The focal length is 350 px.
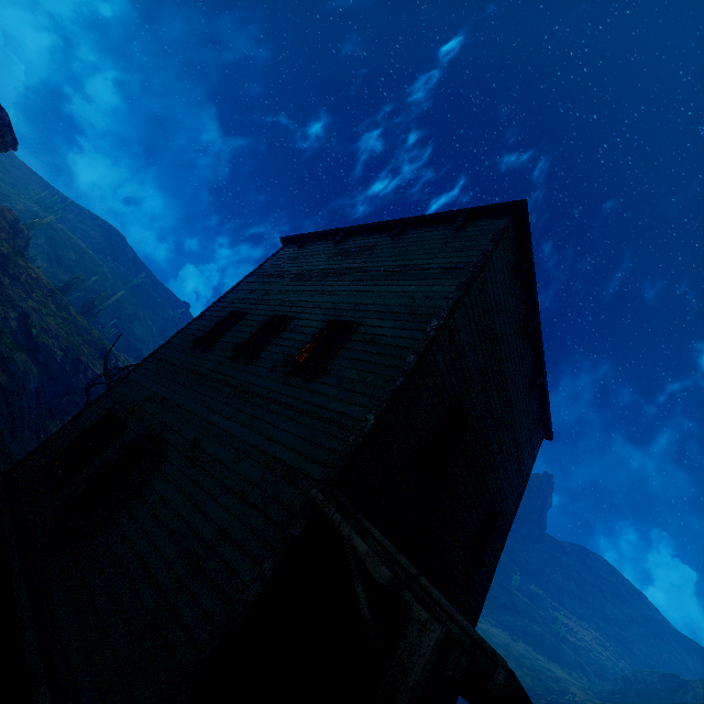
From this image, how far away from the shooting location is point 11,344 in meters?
20.1

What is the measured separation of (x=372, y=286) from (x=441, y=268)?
1.53 metres

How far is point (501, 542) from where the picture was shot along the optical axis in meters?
9.95

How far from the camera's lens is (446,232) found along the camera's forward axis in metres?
8.27

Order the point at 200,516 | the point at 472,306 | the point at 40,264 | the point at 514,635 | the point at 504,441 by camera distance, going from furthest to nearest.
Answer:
the point at 514,635
the point at 40,264
the point at 504,441
the point at 472,306
the point at 200,516

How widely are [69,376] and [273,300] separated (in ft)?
76.4

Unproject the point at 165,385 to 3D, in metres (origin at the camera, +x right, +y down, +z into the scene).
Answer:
(-4.33, 0.78, 8.17)

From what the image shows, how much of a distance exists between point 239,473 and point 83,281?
63.8 m

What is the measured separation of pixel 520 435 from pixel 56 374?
2780cm

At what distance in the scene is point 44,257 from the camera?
50594mm

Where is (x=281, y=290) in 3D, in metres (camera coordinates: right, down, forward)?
(-1.96, -1.69, 9.73)

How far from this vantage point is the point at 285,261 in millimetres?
11523

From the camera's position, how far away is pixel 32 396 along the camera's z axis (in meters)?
19.7

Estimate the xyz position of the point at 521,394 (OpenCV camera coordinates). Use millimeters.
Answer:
(4662, 1162, 9656)

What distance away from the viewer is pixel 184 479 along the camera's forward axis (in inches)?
216

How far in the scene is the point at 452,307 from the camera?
237 inches

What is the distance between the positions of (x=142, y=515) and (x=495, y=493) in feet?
25.8

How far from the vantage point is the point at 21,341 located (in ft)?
70.4

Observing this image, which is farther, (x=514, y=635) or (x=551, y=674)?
(x=514, y=635)

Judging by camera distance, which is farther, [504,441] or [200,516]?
[504,441]

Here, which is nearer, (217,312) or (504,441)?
(504,441)

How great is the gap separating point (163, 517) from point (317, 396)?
2.77m

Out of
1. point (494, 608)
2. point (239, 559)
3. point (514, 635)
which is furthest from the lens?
point (494, 608)
